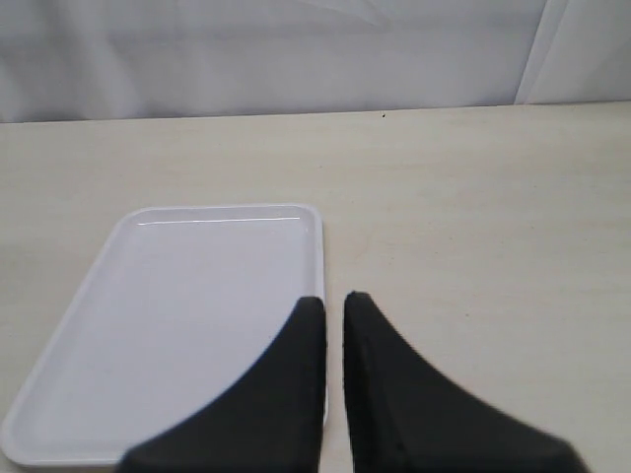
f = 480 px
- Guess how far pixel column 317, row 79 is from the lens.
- about 67.2 cm
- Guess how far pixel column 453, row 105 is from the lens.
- about 69.8 cm
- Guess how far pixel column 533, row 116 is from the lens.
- about 67.1 cm
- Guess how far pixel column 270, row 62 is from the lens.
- about 65.8 cm
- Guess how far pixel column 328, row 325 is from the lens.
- about 36.8 cm
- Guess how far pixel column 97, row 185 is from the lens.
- about 54.0 cm
